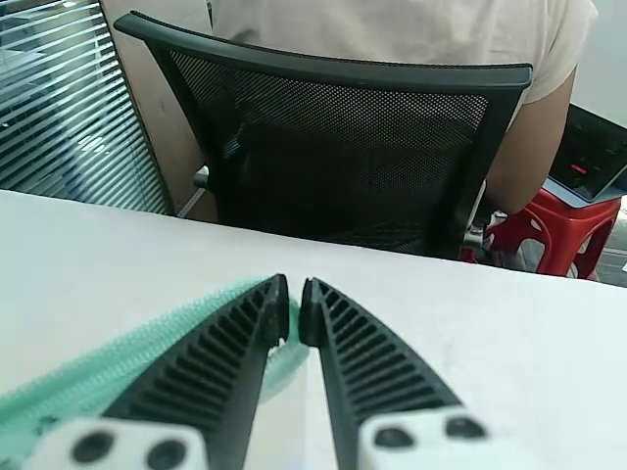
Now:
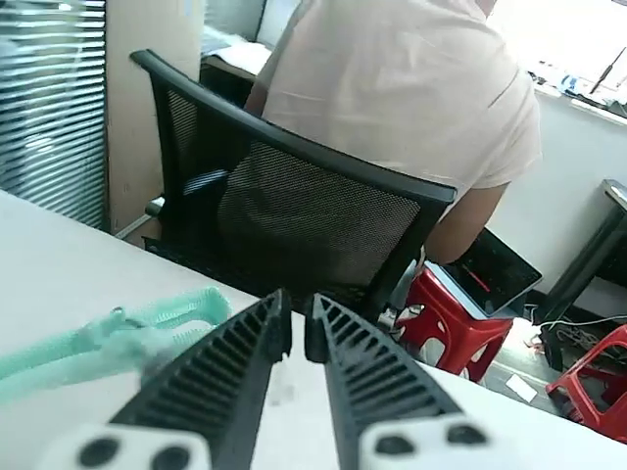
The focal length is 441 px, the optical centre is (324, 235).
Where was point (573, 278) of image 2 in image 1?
out of view
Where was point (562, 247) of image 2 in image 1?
out of view
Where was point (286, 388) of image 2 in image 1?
[387, 276]
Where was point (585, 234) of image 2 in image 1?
out of view
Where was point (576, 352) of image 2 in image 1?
out of view
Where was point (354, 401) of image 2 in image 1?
on the gripper
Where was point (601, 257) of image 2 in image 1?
out of view
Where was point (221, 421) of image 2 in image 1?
on the gripper
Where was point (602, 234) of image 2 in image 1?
out of view
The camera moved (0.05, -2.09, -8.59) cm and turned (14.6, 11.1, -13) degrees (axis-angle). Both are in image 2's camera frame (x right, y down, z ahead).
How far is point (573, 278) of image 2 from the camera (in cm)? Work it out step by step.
Match in image 1: out of view, so can't triangulate
Estimated depth ≈ 220.1 cm
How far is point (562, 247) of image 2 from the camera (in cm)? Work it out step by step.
Match in image 1: out of view, so can't triangulate
Estimated depth ≈ 227.6 cm
